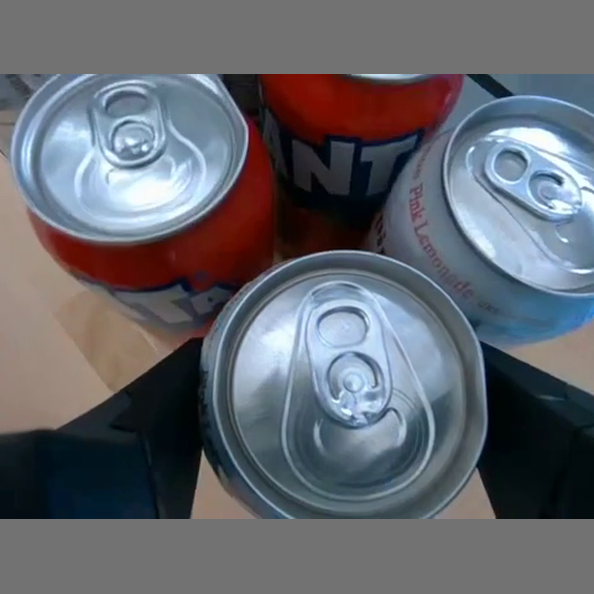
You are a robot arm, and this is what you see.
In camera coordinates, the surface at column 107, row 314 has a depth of 35 cm.
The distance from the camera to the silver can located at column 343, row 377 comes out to 8 cm.
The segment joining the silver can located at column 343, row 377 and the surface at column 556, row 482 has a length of 4 cm.
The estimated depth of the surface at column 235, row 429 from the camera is 8 cm.
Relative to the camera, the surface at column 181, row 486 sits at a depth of 8 cm.
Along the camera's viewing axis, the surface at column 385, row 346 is 8 cm out.
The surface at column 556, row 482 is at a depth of 7 cm.
